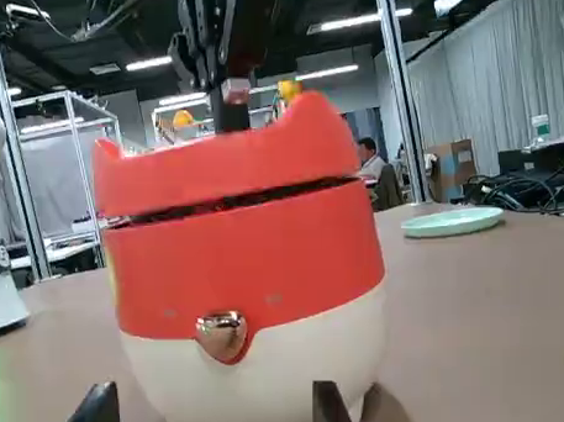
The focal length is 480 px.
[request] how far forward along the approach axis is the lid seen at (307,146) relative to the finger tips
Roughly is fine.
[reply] 10 cm.
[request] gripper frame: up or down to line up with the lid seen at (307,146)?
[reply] Up.
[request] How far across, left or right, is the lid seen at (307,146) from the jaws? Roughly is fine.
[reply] Right by 4 cm.
